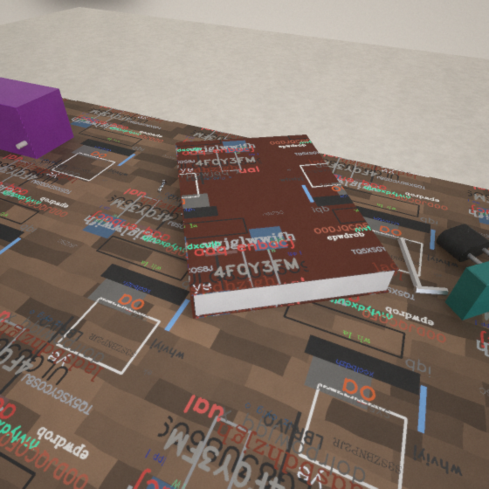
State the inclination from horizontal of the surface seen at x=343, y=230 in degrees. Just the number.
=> 0
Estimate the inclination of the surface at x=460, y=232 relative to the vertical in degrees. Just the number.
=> 90
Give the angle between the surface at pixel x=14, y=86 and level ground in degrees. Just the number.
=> 0
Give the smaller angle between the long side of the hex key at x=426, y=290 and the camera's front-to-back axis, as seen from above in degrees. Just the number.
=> 3
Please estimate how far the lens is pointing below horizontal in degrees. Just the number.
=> 42
